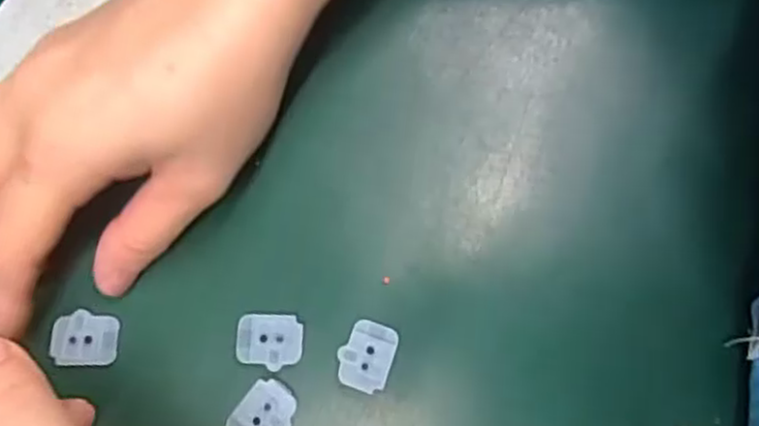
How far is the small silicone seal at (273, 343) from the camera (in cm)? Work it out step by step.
Edge pixels: (235, 343), (303, 343)
Real size ≈ 2.3 cm
Apparent size = 303 − 235 = 68 px
Focal length ≈ 740 px
Depth = focal length × real size ÷ apparent size = 740 × 2.3 ÷ 68 = 25.0 cm
